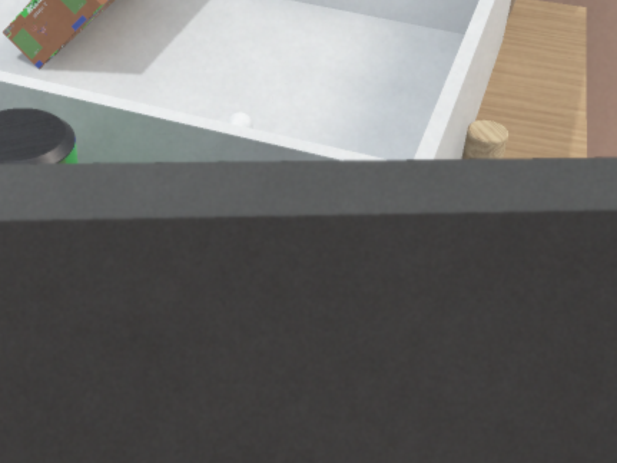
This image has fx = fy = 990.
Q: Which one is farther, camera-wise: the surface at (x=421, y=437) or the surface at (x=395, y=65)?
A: The surface at (x=395, y=65).
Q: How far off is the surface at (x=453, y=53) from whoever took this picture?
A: 82.2 cm.
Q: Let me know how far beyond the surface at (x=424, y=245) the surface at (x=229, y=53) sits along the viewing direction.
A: 58.0 cm.
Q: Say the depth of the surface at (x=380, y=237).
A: 21.4 cm.
